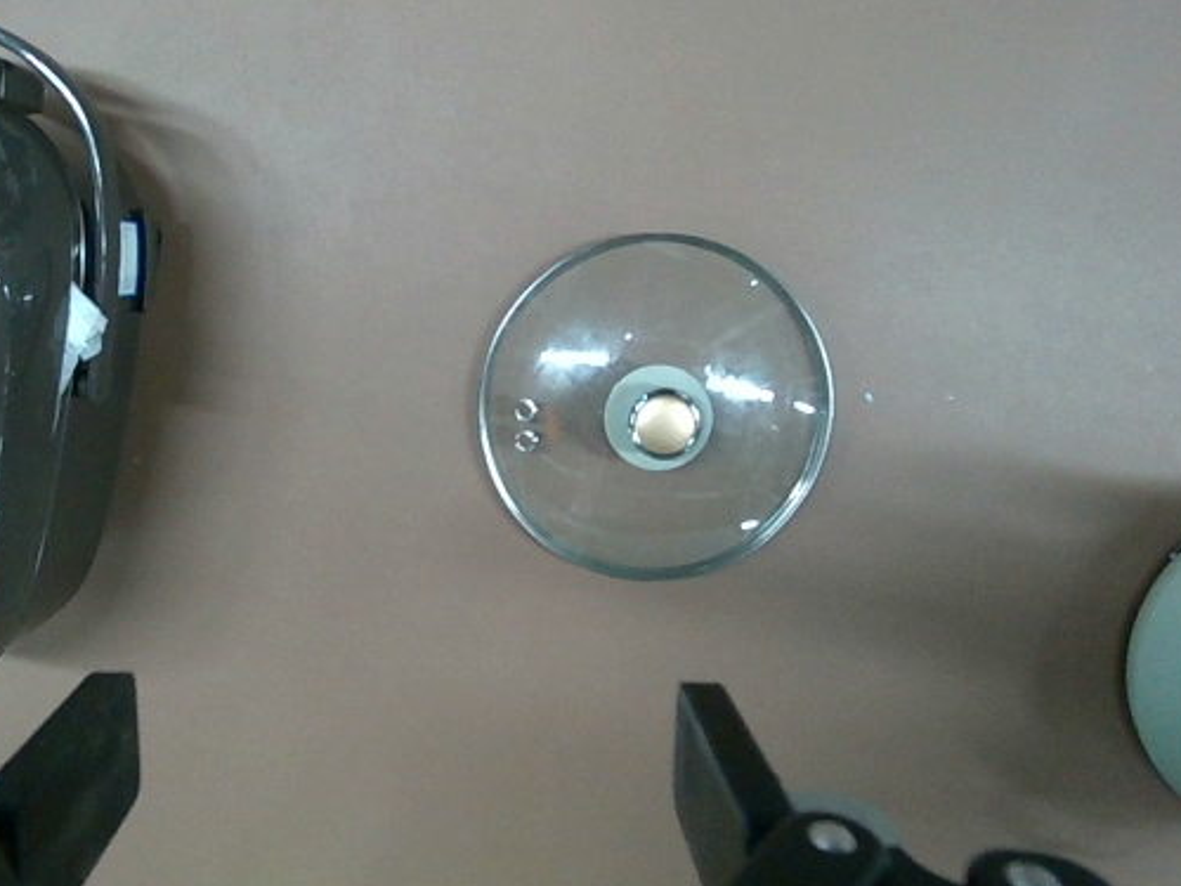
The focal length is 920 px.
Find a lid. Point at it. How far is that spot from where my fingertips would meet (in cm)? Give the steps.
Where the fingertips would meet: at (408, 732), depth ≈ 16.4 cm
Lid: at (655, 388), depth ≈ 58.3 cm
Ahead = object depth - fingertip depth = 58.3 - 16.4 = 41.9 cm
Right of the fingertips ≈ 13.1 cm
Down from the fingertips ≈ -6.0 cm
Straight-line distance = sqrt(ahead^2 + right^2 + down^2) = sqrt(41.9^2 + 13.1^2 + (-6.0)^2) = 44.3 cm
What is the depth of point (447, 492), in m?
0.650
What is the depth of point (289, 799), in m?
0.683
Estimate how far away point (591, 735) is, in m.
0.666
